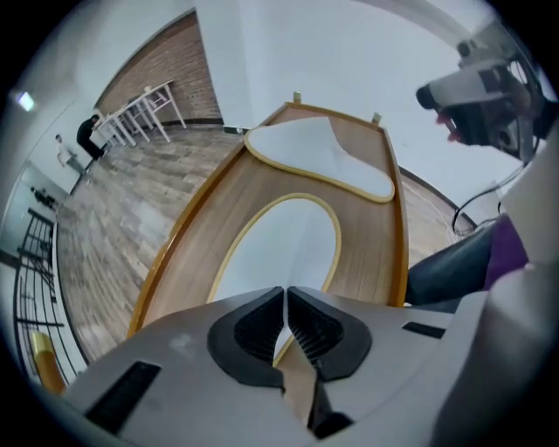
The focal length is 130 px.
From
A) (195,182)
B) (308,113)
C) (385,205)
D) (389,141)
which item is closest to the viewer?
(385,205)

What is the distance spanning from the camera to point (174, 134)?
1428mm

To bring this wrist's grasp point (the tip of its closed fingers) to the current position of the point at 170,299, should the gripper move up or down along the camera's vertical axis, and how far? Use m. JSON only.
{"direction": "down", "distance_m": 0.037}

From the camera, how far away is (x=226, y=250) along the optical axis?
0.14 m

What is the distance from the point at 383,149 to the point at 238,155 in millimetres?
308

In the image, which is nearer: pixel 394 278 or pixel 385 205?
pixel 394 278

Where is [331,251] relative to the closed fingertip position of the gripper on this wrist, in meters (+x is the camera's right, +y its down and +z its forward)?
(0.047, -0.022, 0.033)

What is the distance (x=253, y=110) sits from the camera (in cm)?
103.8

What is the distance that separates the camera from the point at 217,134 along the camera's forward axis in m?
1.33

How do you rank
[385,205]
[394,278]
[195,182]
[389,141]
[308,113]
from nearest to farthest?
1. [394,278]
2. [385,205]
3. [389,141]
4. [308,113]
5. [195,182]

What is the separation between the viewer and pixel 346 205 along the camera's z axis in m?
0.17

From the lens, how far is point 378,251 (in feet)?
0.46

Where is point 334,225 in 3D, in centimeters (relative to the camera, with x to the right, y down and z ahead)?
(6.1, 0.3, 14.8)

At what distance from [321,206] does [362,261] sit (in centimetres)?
8.1

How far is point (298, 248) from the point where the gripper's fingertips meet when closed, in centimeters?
4.7

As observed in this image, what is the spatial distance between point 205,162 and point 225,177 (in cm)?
126.8

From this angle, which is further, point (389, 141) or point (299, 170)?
point (389, 141)

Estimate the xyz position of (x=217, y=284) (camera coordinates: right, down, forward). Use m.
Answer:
(-0.070, 0.065, 0.127)

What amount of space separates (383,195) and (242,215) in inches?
8.17

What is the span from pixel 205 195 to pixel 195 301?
13.5 centimetres

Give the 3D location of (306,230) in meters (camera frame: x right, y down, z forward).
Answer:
(0.028, 0.009, 0.153)

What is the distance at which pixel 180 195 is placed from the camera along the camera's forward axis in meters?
0.97

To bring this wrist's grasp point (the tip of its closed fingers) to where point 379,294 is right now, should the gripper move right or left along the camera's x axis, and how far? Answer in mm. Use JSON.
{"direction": "right", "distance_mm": 102}

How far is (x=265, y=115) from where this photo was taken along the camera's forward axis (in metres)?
1.21

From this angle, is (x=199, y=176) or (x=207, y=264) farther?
(x=199, y=176)

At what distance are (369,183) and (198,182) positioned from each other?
1.25 m

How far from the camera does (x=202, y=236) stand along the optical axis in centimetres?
14.9
